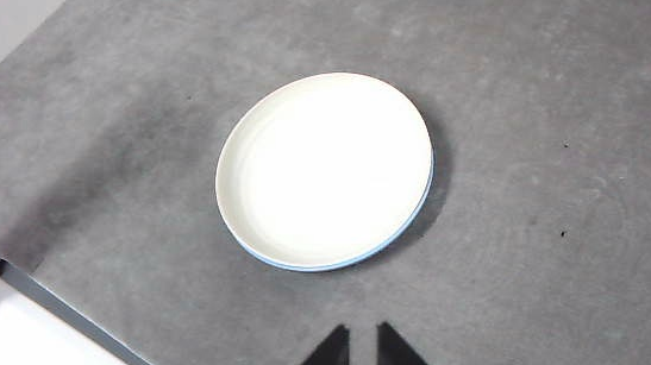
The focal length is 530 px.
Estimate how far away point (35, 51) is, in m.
0.734
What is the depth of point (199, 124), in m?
0.592
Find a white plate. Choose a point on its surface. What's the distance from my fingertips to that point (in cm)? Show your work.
Where the fingertips would meet: at (364, 342), depth ≈ 12.3 cm
White plate: at (325, 167), depth ≈ 50.9 cm
Forward = object depth - fingertip depth = 50.9 - 12.3 = 38.6 cm
Right of the fingertips ≈ -3.4 cm
Down from the fingertips ≈ -7.4 cm
Distance = √(forward² + right² + down²) = √(38.6² + (-3.4)² + (-7.4)²) = 39.4 cm
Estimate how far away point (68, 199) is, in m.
0.579
